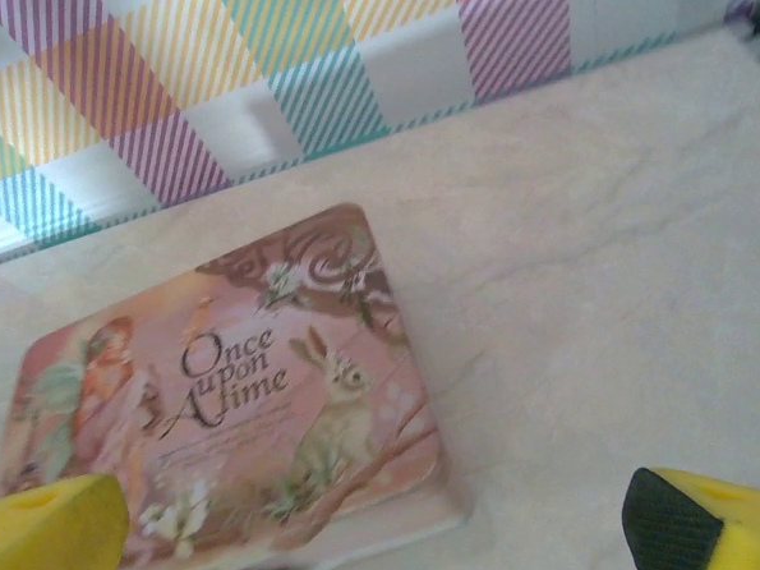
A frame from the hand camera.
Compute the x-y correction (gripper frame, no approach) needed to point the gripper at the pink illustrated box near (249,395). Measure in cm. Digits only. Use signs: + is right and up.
[-6.1, -7.7]
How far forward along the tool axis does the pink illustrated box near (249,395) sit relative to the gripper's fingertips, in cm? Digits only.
13.7
